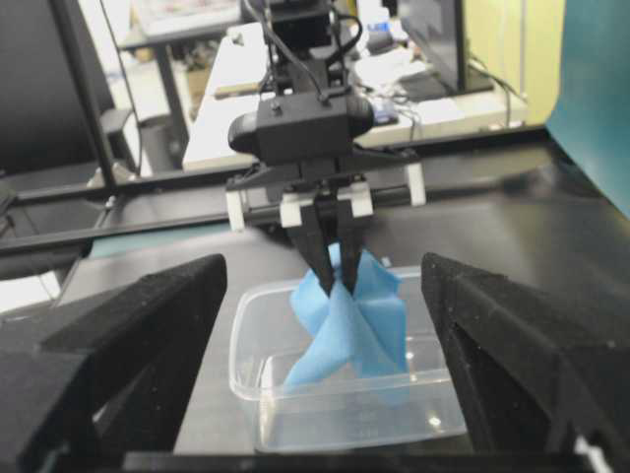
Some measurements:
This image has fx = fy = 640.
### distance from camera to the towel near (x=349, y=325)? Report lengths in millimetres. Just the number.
450

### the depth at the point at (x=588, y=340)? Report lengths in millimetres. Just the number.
88

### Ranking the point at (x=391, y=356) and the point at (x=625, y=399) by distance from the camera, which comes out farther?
point at (x=391, y=356)

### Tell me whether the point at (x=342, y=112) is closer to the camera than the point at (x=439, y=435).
yep

